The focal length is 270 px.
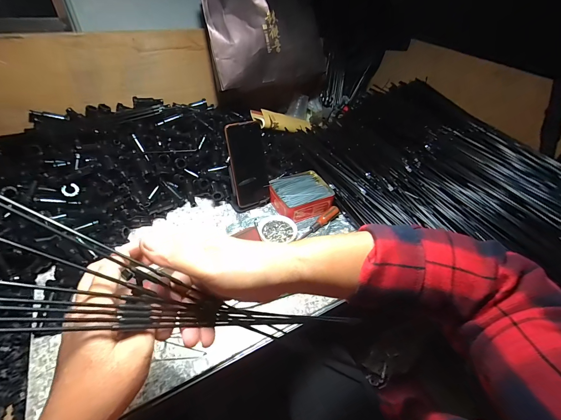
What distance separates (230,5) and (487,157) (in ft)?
2.050

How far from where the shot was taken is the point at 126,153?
22.31 inches

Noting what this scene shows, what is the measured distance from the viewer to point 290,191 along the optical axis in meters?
0.599

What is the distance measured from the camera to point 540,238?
0.429 meters

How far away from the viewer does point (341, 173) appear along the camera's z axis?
601 millimetres

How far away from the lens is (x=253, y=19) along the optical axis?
61.3 centimetres

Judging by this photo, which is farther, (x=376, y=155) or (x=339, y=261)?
(x=376, y=155)

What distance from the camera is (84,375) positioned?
0.581 ft

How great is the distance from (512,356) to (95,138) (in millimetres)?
735

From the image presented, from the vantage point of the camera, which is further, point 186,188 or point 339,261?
point 186,188

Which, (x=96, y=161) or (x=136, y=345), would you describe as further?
(x=96, y=161)

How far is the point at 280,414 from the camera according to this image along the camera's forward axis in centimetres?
59.4

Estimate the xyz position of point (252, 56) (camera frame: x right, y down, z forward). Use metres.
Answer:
(-0.065, -0.354, 0.624)

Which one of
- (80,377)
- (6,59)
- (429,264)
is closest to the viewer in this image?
(80,377)

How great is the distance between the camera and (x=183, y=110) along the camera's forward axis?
27.05 inches

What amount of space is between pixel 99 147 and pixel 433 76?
2.818 feet

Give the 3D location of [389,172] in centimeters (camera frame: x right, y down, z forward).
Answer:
(23.1, -8.0, 57.7)

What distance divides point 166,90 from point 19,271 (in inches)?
18.92

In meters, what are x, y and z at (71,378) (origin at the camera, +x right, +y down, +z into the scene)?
(-0.136, 0.110, 0.177)

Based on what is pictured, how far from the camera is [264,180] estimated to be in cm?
60.6

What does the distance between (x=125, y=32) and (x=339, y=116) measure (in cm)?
54.9

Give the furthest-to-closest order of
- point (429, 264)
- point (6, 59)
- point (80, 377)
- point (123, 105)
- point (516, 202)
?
1. point (123, 105)
2. point (6, 59)
3. point (516, 202)
4. point (429, 264)
5. point (80, 377)

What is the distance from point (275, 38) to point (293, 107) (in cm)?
21.2
